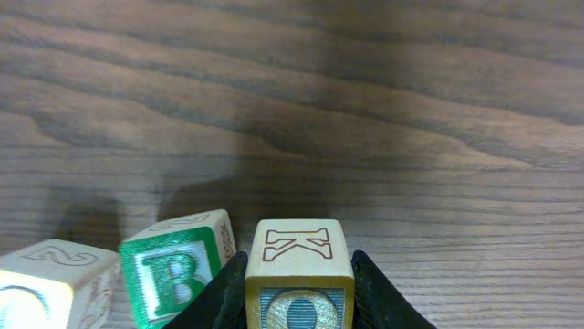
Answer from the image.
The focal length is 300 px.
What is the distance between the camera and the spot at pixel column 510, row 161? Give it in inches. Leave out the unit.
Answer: 5.2
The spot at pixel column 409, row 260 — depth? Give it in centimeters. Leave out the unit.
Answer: 13.0
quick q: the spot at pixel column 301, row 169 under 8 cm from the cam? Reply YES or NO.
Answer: NO
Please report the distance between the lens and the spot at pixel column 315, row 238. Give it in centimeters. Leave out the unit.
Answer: 9.3
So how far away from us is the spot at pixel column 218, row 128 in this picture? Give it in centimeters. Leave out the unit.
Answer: 12.3
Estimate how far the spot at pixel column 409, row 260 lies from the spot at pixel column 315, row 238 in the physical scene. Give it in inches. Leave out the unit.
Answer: 2.4
